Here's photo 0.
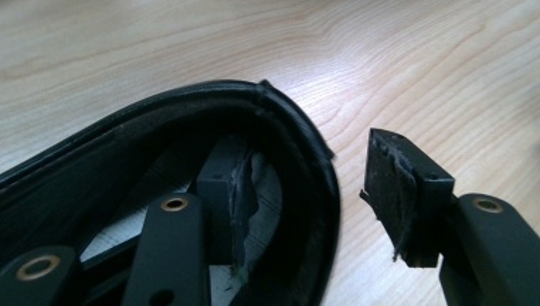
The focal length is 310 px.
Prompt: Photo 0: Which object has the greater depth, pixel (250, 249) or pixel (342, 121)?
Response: pixel (342, 121)

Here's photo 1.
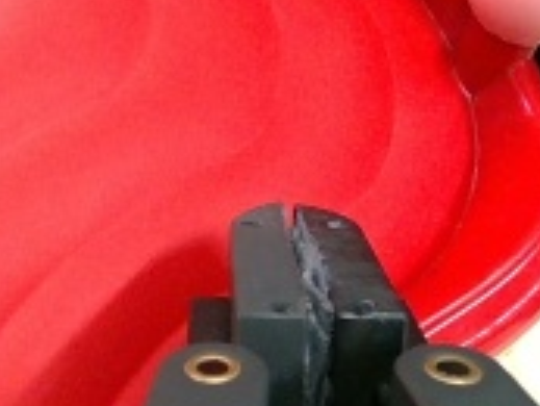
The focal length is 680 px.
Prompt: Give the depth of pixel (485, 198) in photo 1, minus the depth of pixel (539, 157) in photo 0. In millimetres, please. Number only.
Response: -75

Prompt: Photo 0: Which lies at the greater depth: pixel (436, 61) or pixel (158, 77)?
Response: pixel (436, 61)

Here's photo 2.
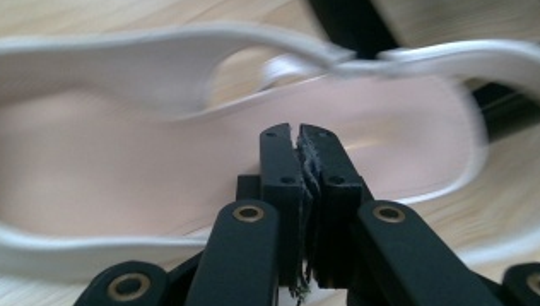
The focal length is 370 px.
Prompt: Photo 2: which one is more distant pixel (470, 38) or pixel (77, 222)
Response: pixel (470, 38)

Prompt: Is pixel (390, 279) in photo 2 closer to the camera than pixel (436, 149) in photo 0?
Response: Yes.

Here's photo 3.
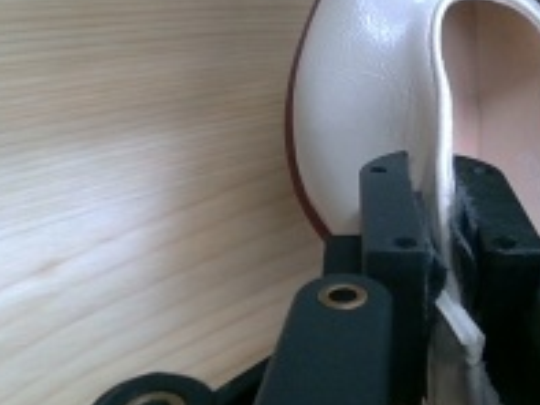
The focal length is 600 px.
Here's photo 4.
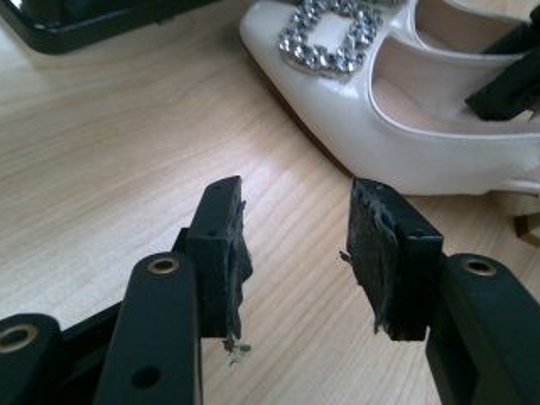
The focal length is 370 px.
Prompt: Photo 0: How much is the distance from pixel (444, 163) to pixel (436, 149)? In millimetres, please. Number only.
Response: 10

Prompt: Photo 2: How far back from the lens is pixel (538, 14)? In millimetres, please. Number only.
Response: 319

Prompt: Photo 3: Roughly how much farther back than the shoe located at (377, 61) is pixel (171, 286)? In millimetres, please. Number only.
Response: 38

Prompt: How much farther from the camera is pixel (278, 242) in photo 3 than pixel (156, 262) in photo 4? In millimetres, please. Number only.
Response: 116

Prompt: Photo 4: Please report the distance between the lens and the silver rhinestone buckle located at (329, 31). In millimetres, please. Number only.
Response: 180

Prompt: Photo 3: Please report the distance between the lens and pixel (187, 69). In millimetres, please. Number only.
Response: 197

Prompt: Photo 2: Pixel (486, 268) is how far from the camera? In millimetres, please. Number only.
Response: 210

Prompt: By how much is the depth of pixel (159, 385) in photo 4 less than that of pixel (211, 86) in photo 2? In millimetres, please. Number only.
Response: 135

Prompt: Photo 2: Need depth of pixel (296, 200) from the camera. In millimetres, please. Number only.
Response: 80

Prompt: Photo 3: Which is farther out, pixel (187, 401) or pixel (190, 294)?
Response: pixel (190, 294)

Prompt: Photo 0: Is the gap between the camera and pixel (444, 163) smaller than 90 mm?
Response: No.

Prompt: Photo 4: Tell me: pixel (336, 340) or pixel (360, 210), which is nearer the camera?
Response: pixel (360, 210)

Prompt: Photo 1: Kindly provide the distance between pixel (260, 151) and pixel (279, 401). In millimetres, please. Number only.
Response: 69

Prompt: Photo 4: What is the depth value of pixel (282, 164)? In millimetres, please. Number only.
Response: 185

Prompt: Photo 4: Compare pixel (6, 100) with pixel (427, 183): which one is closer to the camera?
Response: pixel (6, 100)

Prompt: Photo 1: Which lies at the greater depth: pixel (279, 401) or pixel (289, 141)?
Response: pixel (289, 141)

